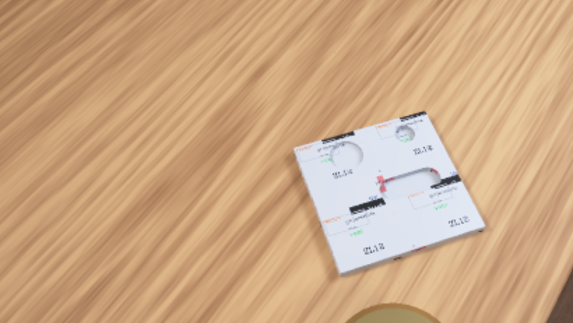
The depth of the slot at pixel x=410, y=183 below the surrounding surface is 0.6 cm.
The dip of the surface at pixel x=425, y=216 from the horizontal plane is 0°.
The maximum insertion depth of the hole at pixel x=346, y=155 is 0.3 cm.
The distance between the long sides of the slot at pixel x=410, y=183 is 2.0 cm.
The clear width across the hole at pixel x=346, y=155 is 2.8 cm.
